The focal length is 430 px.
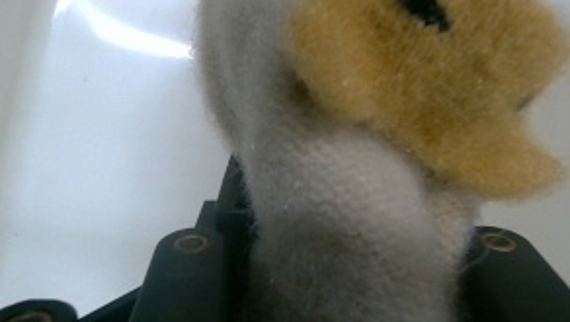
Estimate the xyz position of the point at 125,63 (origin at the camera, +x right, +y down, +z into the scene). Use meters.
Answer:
(-0.068, -0.041, 0.184)

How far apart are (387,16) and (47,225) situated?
160 mm

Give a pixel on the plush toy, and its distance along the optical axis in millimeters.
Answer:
(356, 274), 62 millimeters

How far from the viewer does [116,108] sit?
0.181 meters

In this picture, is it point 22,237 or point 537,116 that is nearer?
point 22,237

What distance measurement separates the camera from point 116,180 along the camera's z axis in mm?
177

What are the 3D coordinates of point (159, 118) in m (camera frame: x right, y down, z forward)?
(-0.054, -0.018, 0.184)

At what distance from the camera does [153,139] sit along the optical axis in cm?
18.2

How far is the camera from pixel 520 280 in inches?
2.65

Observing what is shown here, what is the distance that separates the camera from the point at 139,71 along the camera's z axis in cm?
18.5

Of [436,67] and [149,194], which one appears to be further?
[149,194]

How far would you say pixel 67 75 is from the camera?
7.02 inches

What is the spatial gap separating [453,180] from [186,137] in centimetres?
13.7

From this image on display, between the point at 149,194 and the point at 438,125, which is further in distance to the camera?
the point at 149,194

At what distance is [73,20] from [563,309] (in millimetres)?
195

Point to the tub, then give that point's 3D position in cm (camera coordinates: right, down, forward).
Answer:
(24,147), at (-10.4, -0.5, 17.1)

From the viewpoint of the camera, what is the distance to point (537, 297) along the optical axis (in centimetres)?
6.3

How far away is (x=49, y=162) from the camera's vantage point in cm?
17.2
